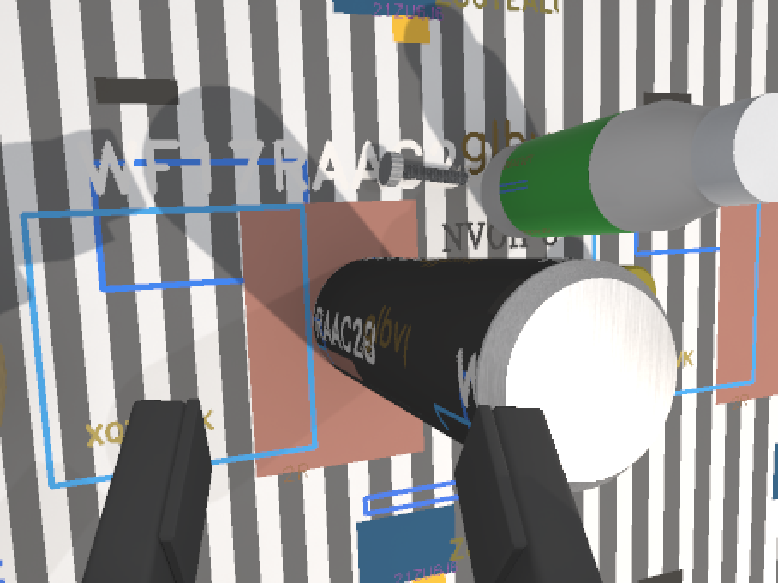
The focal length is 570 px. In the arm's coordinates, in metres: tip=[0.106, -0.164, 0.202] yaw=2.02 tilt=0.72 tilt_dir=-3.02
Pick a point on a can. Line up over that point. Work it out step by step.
Can: at (509, 348)
Going straight down, the gripper lands at: (235, 340)
Error right in the picture: about 0.037 m
Error up in the picture: about 0.017 m
Picture right, in the arm's axes = (cos(yaw), sin(yaw)) = (cos(2.02), sin(2.02)) = (-0.434, 0.901)
Picture up, in the arm's axes = (-sin(yaw), cos(yaw)) = (-0.901, -0.434)
Move = error right * picture right + error up * picture up = 0.037 * (-0.434, 0.901) + 0.017 * (-0.901, -0.434) = (-0.031, 0.026) m
Target = tip + move = (0.106, -0.164) + (-0.031, 0.026) = (0.075, -0.138) m
Length of the move = sqrt((-0.031)^2 + 0.026^2) = 0.040 m
Lined up before moving (within 0.02 m)? 0.040 >= 0.02, so no
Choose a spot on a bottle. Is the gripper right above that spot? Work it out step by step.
Bottle: at (650, 168)
Going straight down, the gripper lands at: (235, 340)
Error right in the picture: about 0.116 m
Error up in the picture: about 0.065 m
Picture right, in the arm's axes = (cos(yaw), sin(yaw)) = (cos(2.02), sin(2.02)) = (-0.434, 0.901)
Picture up, in the arm's axes = (-sin(yaw), cos(yaw)) = (-0.901, -0.434)
Move = error right * picture right + error up * picture up = 0.116 * (-0.434, 0.901) + 0.065 * (-0.901, -0.434) = (-0.109, 0.076) m
Target = tip + move = (0.106, -0.164) + (-0.109, 0.076) = (-0.003, -0.088) m
Length of the move = sqrt((-0.109)^2 + 0.076^2) = 0.133 m
Lined up (within 0.02 m)? 0.133 >= 0.02, so no
